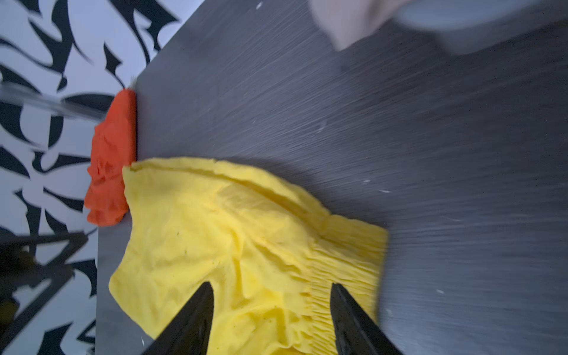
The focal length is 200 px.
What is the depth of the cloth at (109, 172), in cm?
50.9
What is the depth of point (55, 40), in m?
0.472
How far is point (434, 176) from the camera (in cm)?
16.0
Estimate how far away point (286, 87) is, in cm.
25.3
